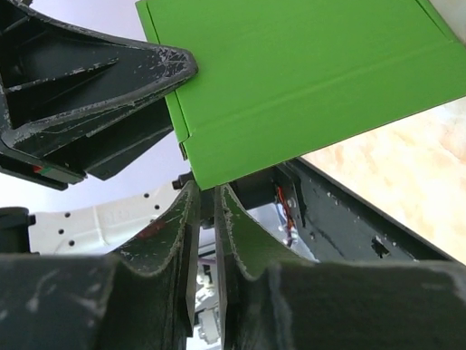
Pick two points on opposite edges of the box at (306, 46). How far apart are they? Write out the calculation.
True span ≈ 12.4 cm
Opposite edges: (167, 97), (428, 2)
Apparent span = √((428 - 167)² + (97 - 2)²) = 278 px
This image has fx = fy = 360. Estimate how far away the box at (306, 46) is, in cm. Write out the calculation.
Depth = focal length × true span / apparent span = 360 × 12.4 / 278 = 16.1 cm
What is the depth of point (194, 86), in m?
0.15
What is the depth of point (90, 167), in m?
0.18
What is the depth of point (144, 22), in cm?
17.1
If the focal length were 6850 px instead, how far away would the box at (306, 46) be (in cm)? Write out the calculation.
Depth = focal length × true span / apparent span = 6850 × 12.4 / 278 = 305.5 cm
